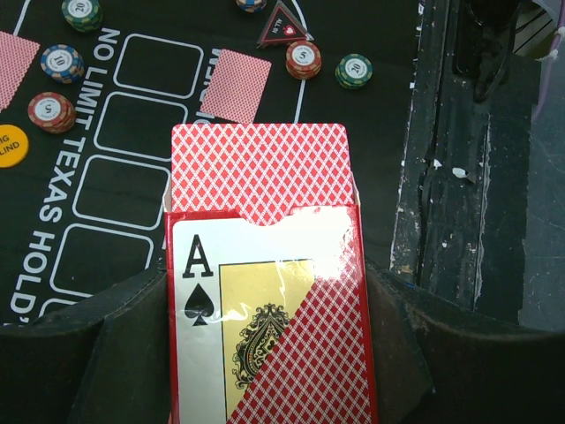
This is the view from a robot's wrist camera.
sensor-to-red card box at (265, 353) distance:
105 millimetres
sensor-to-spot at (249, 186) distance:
118 millimetres
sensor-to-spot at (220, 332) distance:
65 millimetres
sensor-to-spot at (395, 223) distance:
392 millimetres
